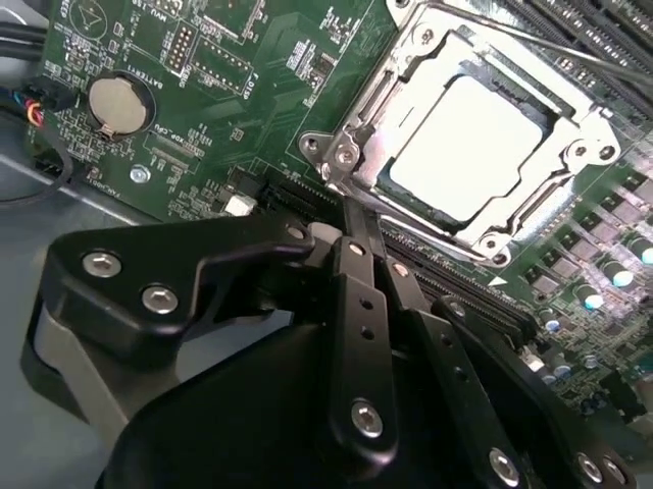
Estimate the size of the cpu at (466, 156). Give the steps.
Real size ≈ 4.4 cm
Edge pixels: (430, 205), (507, 101)
Size in pixels = sqrt((507 - 430)^2 + (205 - 101)^2) = 129 px
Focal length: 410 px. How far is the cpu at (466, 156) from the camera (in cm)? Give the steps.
Distance from the camera = focal length * real size / size in pixels = 410 * 4.4 / 129 = 14.0 cm
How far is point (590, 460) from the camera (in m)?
0.078
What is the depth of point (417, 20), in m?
0.127
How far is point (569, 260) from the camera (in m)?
0.170
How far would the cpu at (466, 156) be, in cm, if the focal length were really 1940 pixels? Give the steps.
Distance from the camera = focal length * real size / size in pixels = 1940 * 4.4 / 129 = 66.2 cm
